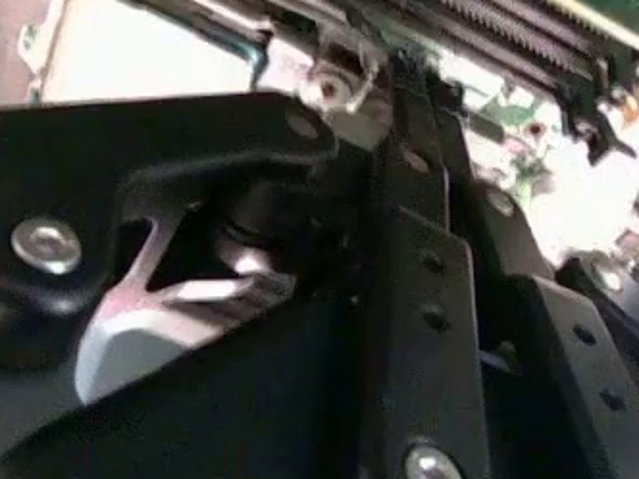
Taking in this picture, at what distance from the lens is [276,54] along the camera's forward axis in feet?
0.494

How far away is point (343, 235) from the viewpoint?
108 millimetres

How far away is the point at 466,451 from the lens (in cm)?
6.9

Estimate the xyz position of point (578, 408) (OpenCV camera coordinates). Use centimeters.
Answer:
(2.6, 1.7, 7.9)

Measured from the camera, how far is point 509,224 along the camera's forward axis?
0.390 feet

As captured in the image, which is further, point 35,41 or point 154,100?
point 35,41

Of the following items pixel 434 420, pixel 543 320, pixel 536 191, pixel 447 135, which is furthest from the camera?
pixel 536 191

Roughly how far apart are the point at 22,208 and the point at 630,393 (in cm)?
6.7

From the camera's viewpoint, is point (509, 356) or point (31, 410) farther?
point (509, 356)

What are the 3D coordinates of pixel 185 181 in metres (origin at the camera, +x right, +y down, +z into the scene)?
(-0.017, -0.007, 0.097)

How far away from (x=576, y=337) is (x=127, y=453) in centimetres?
5.3

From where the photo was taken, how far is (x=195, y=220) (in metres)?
0.107

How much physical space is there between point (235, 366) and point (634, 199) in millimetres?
129

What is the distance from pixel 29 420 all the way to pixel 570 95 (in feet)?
0.380

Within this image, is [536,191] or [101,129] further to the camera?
[536,191]

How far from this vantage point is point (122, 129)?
0.094m

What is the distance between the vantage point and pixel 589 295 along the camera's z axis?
112 mm

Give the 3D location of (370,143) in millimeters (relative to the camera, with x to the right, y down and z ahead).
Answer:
(9, -17, 130)

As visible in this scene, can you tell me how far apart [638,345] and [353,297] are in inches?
1.72

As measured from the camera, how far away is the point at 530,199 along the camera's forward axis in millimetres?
176

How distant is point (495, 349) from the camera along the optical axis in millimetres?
97

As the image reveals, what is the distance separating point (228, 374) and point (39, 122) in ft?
0.123

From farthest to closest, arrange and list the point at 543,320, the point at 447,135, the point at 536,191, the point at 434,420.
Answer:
1. the point at 536,191
2. the point at 447,135
3. the point at 543,320
4. the point at 434,420
